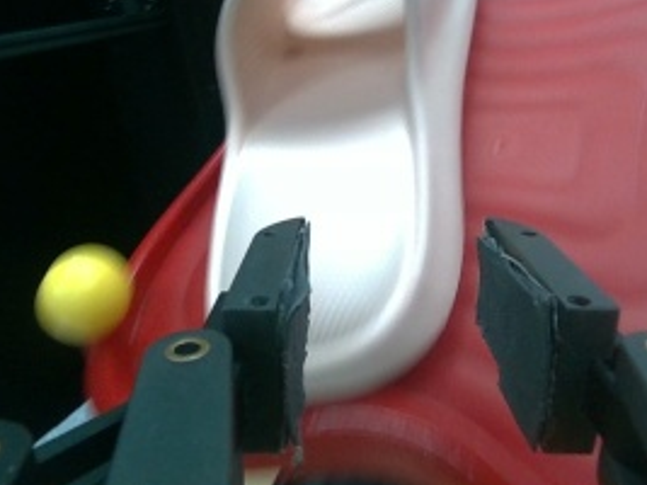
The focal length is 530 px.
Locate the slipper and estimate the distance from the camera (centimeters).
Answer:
(342, 168), 22.7 centimeters

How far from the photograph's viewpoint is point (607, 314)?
68 mm

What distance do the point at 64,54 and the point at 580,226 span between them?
46.17 inches

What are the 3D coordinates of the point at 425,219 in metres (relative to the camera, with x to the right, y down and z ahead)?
(0.036, -0.008, 0.184)

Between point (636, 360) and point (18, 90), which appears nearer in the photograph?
point (636, 360)

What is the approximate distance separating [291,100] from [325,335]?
0.125 meters

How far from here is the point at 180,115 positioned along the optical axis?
139.9cm

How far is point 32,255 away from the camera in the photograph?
1.112 metres

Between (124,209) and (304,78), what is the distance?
115.9cm

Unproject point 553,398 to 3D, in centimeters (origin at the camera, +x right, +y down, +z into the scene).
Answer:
(3.3, 2.3, 7.5)

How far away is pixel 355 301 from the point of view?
18.7 centimetres

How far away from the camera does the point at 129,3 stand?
122.9 cm

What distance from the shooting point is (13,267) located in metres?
1.076

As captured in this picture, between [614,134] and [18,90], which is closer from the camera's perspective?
[614,134]

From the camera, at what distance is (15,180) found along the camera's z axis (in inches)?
41.77

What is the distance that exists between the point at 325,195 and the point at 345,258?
3.5 cm

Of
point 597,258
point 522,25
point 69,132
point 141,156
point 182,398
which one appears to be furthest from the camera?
point 141,156

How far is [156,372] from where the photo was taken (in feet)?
0.214
